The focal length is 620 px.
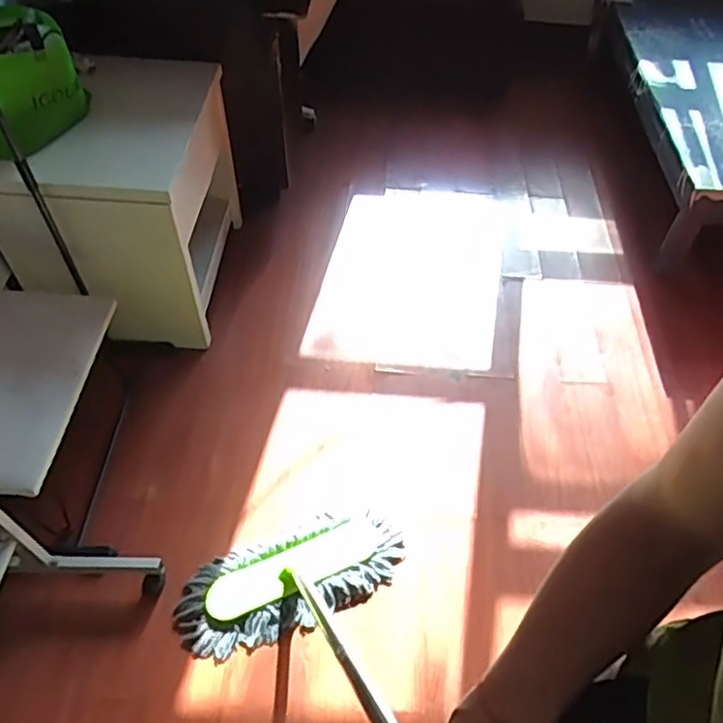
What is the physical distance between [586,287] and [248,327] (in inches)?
40.54

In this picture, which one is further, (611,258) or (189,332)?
(611,258)

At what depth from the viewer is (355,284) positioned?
2.21 meters

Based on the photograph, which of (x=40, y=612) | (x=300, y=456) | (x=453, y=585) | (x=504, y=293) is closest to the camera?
(x=40, y=612)

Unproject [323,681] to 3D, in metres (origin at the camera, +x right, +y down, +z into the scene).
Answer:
(-0.071, 0.609, 1.231)

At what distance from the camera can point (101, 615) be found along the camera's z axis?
1261 mm

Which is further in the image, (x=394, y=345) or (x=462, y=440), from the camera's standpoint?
(x=394, y=345)

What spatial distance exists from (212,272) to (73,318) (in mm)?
378

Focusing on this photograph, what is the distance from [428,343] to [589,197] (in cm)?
84.4

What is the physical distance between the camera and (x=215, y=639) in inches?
50.39

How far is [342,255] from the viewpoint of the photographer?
6.993ft

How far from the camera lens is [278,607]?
4.264 feet

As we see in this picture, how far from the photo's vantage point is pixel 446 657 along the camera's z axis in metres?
1.28

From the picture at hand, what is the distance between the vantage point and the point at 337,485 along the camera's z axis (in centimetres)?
147.1

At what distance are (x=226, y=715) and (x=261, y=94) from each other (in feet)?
4.71

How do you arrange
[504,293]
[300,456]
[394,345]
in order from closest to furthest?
[300,456]
[504,293]
[394,345]

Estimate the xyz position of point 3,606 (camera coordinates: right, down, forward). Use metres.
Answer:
(-0.661, 0.451, 1.215)

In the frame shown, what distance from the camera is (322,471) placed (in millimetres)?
1490

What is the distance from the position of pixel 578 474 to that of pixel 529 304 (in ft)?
1.79

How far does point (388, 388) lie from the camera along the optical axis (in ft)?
5.42

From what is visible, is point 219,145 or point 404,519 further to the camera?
point 219,145

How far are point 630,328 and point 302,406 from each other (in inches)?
38.34

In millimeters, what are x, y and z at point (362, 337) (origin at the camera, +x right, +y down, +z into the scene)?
(7, -87, 2247)
